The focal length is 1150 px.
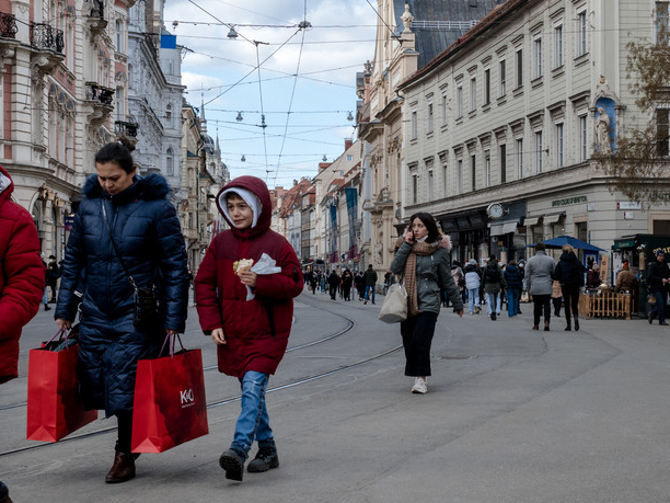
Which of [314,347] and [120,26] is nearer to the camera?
[314,347]

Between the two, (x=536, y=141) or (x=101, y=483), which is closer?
(x=101, y=483)

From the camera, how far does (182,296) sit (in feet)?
20.4

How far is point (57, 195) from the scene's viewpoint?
42.4 meters

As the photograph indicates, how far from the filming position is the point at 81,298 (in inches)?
248

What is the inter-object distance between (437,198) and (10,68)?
101 ft

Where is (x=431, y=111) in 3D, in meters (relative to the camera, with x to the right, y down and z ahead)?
(5.34, -7.79, 64.44)

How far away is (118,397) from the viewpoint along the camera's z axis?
20.0ft

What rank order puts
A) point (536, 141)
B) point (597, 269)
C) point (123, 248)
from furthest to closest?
point (536, 141), point (597, 269), point (123, 248)

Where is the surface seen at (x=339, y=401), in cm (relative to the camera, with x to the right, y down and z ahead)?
(4, 137, 1061)

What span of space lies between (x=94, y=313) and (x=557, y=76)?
39.3 metres

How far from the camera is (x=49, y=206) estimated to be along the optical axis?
41.0 meters

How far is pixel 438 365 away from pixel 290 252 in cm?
797

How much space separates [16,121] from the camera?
3665cm

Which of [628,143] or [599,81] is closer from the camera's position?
[628,143]

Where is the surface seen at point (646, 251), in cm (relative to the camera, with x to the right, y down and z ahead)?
(781, -1, 2986)

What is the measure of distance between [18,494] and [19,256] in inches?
84.5

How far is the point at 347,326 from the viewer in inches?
1003

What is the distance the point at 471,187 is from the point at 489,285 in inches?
1032

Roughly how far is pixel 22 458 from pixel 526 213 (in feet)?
135

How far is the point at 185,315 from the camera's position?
6085mm

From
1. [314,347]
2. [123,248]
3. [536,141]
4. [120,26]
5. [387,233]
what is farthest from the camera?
[387,233]

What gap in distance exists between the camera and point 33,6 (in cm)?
3766
